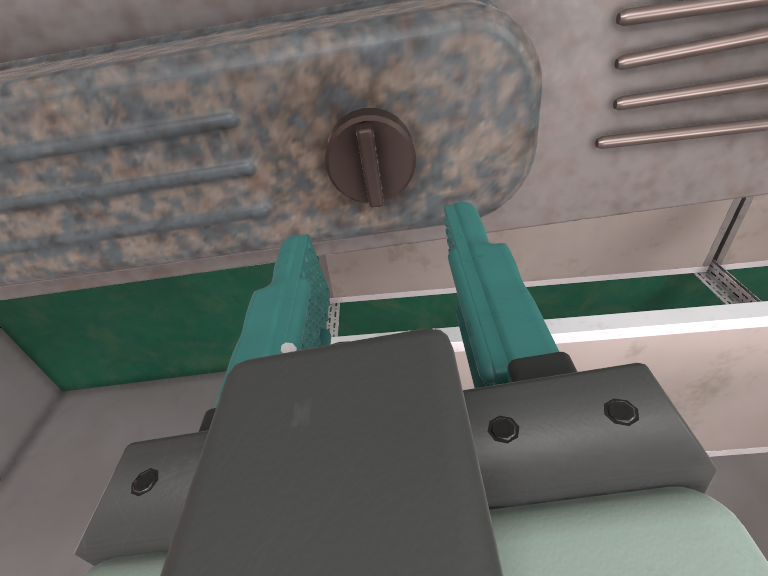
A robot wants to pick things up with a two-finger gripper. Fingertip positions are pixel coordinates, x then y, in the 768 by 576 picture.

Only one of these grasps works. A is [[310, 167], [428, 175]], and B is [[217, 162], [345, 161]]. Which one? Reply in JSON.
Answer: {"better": "A", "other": "finger_hits_object"}

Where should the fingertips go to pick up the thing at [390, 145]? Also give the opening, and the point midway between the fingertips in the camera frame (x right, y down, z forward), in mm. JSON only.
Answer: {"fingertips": [[306, 153], [434, 150]], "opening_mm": 70, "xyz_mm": [-7, -74, 231]}

